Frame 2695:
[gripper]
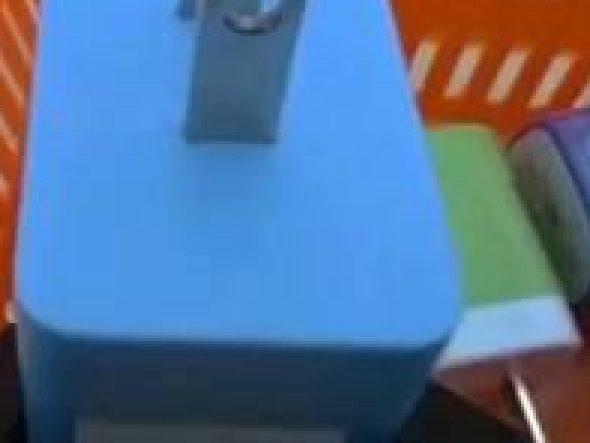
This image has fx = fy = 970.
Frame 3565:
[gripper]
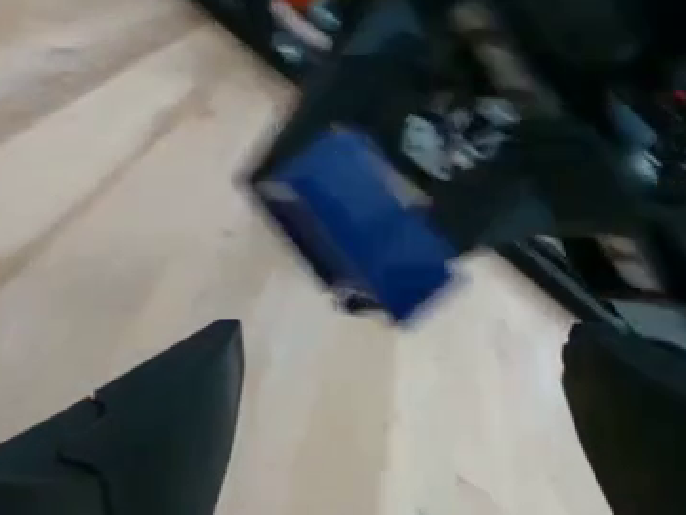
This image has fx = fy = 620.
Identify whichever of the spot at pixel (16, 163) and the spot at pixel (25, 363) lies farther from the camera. spot at pixel (16, 163)
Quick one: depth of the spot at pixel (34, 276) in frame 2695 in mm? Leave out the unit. 59
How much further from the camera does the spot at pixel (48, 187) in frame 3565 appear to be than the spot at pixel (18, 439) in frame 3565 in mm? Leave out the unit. 214
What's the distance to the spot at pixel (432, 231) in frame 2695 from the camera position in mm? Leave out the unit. 67
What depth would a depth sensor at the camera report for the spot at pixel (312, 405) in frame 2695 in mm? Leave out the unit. 66
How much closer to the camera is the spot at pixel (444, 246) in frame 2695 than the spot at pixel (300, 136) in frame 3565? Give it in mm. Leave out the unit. 74
